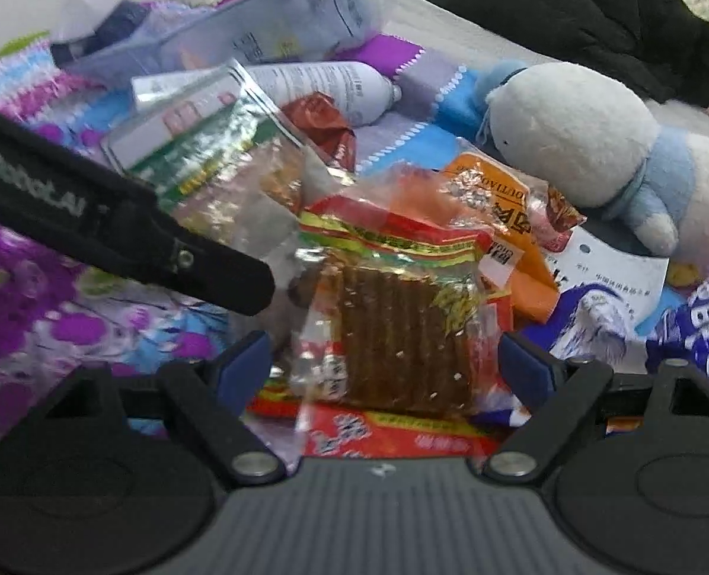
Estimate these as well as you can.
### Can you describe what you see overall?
A pile of packaged items, including a clear-fronted packet with brown strips inside, lies on a colorful patterned fabric. A white and light blue stuffed toy lies at the upper right, and a white cylindrical container and a translucent plastic container are behind the packets. Black gripper parts are visible in the foreground.

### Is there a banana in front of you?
No, there isn't.

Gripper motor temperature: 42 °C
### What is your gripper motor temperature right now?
My gripper motor temperature is 42 °C.

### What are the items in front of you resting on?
They are resting on a colorful patterned fabric with purple and blue areas.

### Depth reading at point (387, 360) in cm?
roughly 16.4 cm

